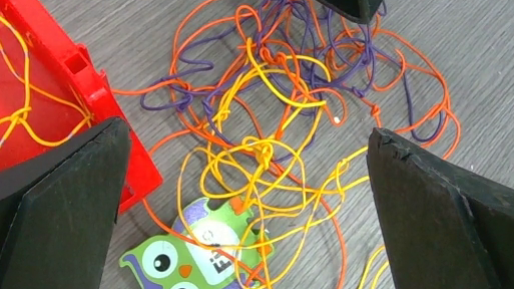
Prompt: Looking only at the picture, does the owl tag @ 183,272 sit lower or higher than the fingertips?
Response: lower

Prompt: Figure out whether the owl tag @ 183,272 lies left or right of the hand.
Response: left

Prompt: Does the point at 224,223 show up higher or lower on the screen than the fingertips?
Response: lower

